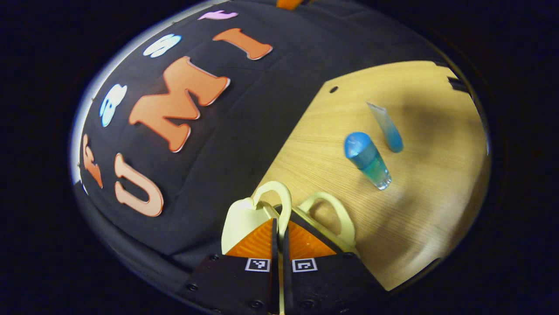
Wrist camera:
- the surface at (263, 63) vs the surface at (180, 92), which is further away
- The surface at (263, 63) is deeper.
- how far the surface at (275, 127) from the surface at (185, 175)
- The distance is about 477mm.
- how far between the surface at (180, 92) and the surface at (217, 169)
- roughly 407mm
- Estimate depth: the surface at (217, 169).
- I'd say 555mm.
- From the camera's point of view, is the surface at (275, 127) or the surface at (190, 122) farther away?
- The surface at (275, 127) sits farther back.
